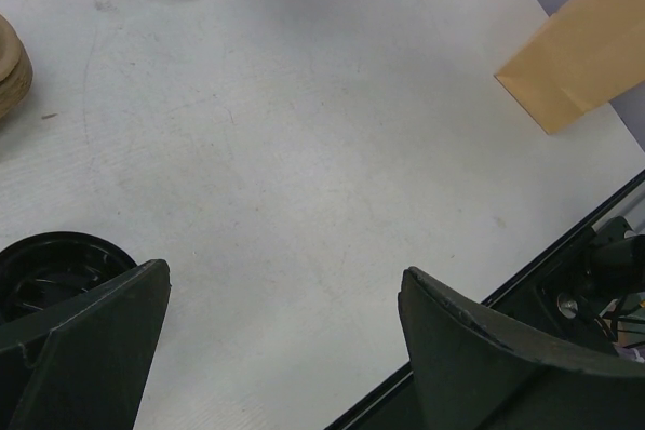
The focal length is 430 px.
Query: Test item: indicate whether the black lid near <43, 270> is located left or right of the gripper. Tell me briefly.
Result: Left, that's it.
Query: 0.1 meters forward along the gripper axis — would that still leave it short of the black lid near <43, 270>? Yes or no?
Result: no
